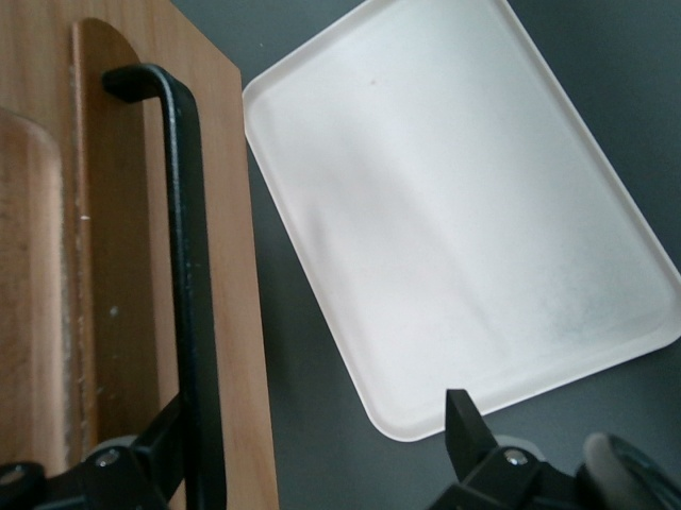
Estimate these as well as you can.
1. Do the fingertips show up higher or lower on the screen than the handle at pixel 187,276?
lower
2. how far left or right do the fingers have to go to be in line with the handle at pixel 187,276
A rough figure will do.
left: 4 cm
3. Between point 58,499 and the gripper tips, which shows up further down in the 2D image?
point 58,499
